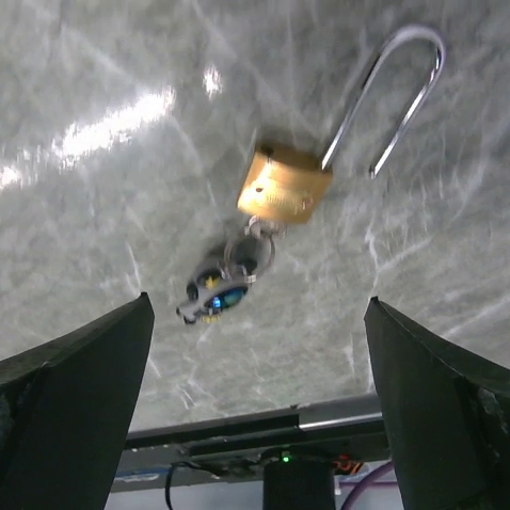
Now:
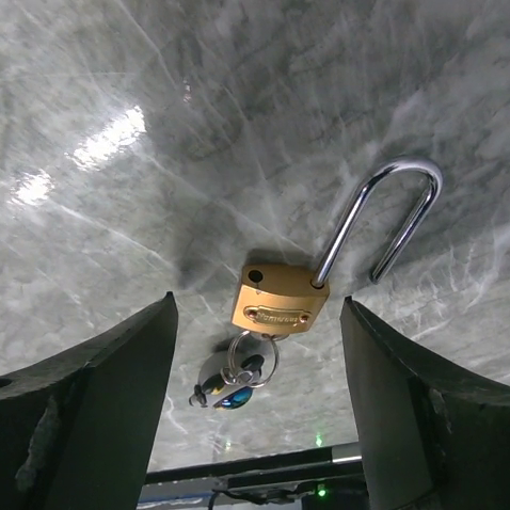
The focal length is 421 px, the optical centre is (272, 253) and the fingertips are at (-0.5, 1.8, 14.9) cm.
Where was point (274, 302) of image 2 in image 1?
[282, 175]
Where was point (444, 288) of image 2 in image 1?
[432, 194]
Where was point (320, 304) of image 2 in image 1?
[322, 190]
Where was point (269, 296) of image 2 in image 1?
[278, 168]
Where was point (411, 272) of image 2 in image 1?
[405, 170]
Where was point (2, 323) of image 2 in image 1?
[1, 202]
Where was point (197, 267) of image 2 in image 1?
[211, 143]
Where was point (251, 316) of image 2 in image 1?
[257, 195]
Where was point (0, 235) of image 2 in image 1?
[28, 82]
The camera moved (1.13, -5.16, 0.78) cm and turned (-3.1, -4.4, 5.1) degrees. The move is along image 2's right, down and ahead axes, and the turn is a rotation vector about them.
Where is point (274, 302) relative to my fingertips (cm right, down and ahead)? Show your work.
Same point in image 1: (282, 175)
Lens distortion: small
Corrected for the turn = (282, 175) rotated by (3.1, 4.4, -5.1) degrees = (307, 149)
Shift in y = 149 - 302 = -153 px
Pixels from centre = 149 - 253 = -104 px
Depth = (focal length · move down - pixels from centre · move ahead) / shift = (421 · (-5.16) - (-104) · 0.78) / (-153) = (-2172.36 - (-81.12)) / (-153) = -2091.24 / (-153) = 13.7 cm
Right of the camera = (x - centre x) · depth / focal length = (274 - 272) · 13.7 / 421 = 0.1 cm
Down from the camera = (y - centre y) · depth / focal length = (302 - 253) · 13.7 / 421 = 1.6 cm
From the fingertips = (right, down, depth) - fingertips = (0.1, 1.6, 13.7) - (-0.5, 1.8, 14.9) = (0.6, -0.2, -1.2) cm
Is that point where the fingertips would close? maybe
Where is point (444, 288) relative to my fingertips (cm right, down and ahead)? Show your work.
Same point in image 1: (432, 194)
Lens distortion: small
Corrected for the turn = (432, 194) rotated by (3.1, 4.4, -5.1) degrees = (465, 152)
Shift in y = 152 - 288 = -136 px
Pixels from centre = 152 - 253 = -101 px
Depth = (focal length · move down - pixels from centre · move ahead) / shift = (421 · (-5.16) - (-101) · 0.78) / (-136) = (-2172.36 - (-78.78)) / (-136) = -2093.58 / (-136) = 15.4 cm
Right of the camera = (x - centre x) · depth / focal length = (444 - 272) · 15.4 / 421 = 6.3 cm
Down from the camera = (y - centre y) · depth / focal length = (288 - 253) · 15.4 / 421 = 1.3 cm
From the fingertips = (right, down, depth) - fingertips = (6.3, 1.3, 15.4) - (-0.5, 1.8, 14.9) = (6.8, -0.5, 0.5) cm
Is that point where the fingertips would close? no
